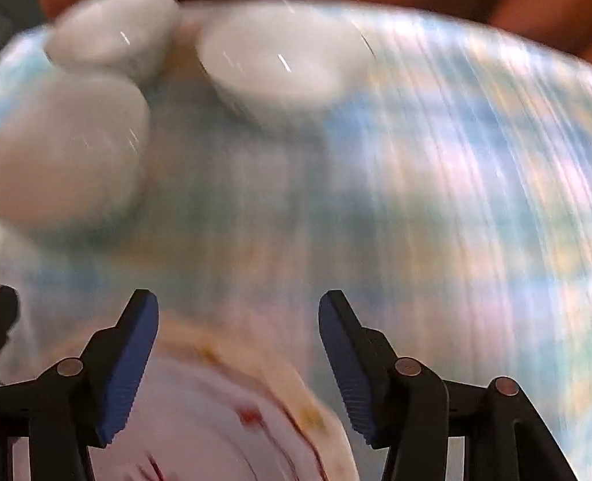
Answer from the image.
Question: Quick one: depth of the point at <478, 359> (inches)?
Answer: 8.7 in

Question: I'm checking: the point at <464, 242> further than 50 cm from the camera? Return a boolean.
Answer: False

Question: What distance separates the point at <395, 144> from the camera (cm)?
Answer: 28.4 cm

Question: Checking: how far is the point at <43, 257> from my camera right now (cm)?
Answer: 21.2 cm

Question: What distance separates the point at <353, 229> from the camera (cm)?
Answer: 25.0 cm

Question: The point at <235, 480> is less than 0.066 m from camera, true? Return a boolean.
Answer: False

